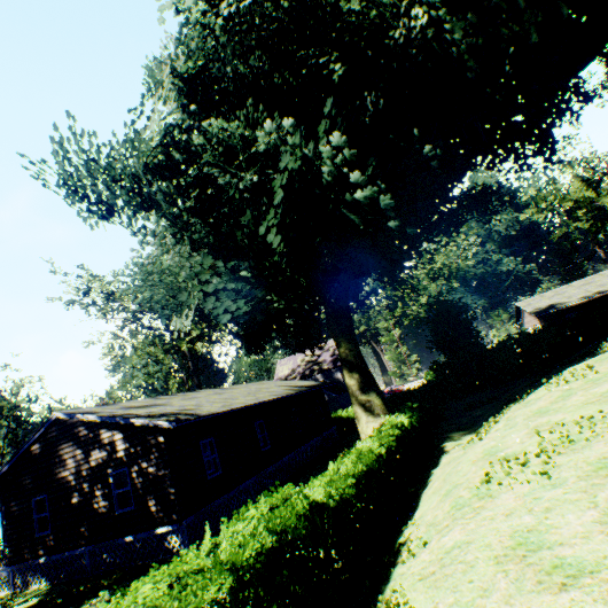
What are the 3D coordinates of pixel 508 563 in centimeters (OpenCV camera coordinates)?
(264, 338, 506)

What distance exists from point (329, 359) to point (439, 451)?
1514 inches

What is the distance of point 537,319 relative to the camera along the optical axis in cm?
4170

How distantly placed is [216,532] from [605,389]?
14231 mm

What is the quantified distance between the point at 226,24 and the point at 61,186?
28.4ft

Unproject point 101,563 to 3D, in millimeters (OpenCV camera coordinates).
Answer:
(-8233, 10469, 14781)

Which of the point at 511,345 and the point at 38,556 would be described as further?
the point at 511,345

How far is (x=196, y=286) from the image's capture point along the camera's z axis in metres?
18.5

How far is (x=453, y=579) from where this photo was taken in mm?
5401

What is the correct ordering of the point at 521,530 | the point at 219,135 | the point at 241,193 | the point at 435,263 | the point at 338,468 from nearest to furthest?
the point at 521,530
the point at 338,468
the point at 219,135
the point at 241,193
the point at 435,263

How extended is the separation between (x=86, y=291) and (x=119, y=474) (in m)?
19.6

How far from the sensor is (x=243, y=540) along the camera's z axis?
546cm

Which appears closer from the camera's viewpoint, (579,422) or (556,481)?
(556,481)

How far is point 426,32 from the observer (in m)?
13.2

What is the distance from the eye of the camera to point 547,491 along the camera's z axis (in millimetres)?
6121

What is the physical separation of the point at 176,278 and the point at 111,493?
10.4 meters

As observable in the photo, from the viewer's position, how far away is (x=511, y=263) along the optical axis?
266ft

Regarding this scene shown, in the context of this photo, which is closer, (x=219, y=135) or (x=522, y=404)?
(x=522, y=404)

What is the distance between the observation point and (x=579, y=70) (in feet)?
60.4

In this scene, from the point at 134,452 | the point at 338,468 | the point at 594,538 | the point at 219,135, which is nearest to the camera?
the point at 594,538

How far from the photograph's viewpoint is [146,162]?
530 inches

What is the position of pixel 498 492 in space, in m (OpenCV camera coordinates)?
(3.46, 3.38, 6.93)

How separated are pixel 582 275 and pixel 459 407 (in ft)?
234
